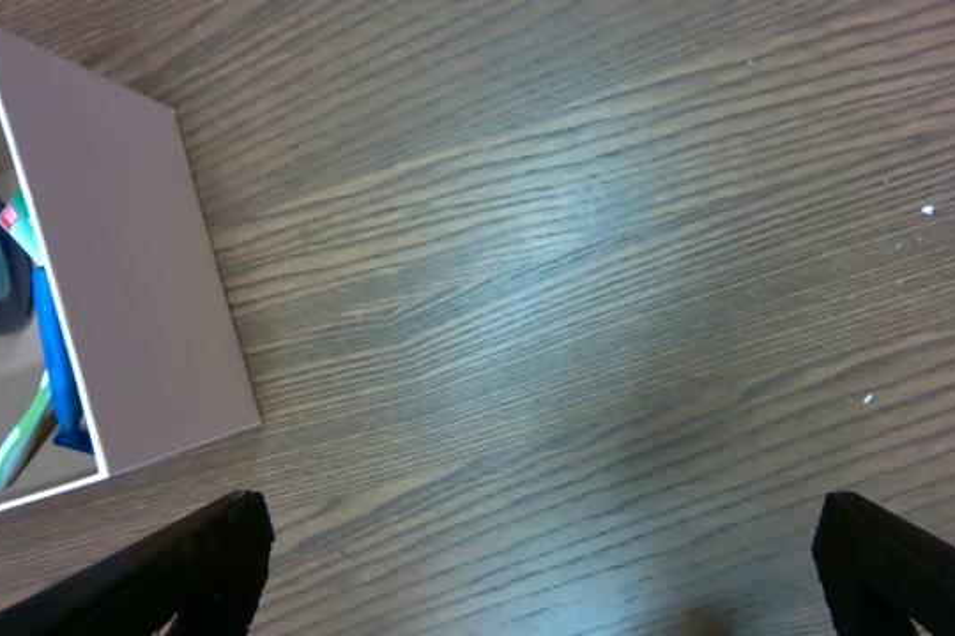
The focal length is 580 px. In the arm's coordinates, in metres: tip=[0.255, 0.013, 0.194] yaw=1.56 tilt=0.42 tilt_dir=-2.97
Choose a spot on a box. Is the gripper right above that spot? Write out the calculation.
Box: pixel (76, 143)
Spot straight below the gripper: (567, 376)
Error right in the picture: about -0.210 m
Error up in the picture: about 0.106 m
Picture right, in the arm's axes = (cos(yaw), sin(yaw)) = (cos(1.56), sin(1.56)) = (0.011, 1.000)
Picture up, in the arm's axes = (-sin(yaw), cos(yaw)) = (-1.000, 0.011)
Move = error right * picture right + error up * picture up = -0.210 * (0.011, 1.000) + 0.106 * (-1.000, 0.011) = (-0.108, -0.209) m
New position = tip + move = (0.255, 0.013) + (-0.108, -0.209) = (0.147, -0.196) m
Distance to move = sqrt((-0.108)^2 + (-0.209)^2) = 0.235 m
Lined up (within 0.02 m)? 0.235 >= 0.02, so no
